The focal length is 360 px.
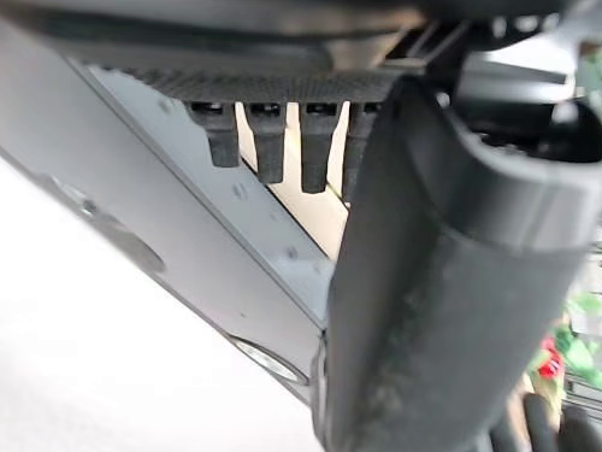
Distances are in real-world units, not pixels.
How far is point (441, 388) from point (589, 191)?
1.63 inches

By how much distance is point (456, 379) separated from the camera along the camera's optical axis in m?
0.068

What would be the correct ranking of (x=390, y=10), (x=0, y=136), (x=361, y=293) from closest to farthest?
(x=390, y=10), (x=361, y=293), (x=0, y=136)

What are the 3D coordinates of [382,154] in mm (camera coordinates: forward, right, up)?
(66, 15, 13)

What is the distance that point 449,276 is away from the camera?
0.056m

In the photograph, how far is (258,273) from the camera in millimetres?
415

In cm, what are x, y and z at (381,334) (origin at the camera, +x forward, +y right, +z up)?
(6.7, 1.4, -1.9)

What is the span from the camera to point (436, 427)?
75 millimetres

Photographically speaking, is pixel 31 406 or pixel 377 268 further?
pixel 31 406

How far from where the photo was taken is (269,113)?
0.107 m

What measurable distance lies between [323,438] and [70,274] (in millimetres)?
619

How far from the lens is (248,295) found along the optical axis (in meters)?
0.497

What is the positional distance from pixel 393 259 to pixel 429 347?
0.016 metres

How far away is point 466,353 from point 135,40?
74mm

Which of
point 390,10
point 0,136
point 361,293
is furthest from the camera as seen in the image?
point 0,136

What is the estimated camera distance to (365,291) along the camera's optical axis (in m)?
0.069

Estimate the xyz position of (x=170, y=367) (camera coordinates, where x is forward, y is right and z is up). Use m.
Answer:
(0.710, -0.253, -0.272)

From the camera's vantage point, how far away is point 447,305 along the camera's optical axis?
59 mm

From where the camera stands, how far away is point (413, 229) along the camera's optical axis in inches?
2.29

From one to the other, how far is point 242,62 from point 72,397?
70.6 centimetres

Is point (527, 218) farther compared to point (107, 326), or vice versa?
point (107, 326)

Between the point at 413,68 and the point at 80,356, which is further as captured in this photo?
the point at 80,356
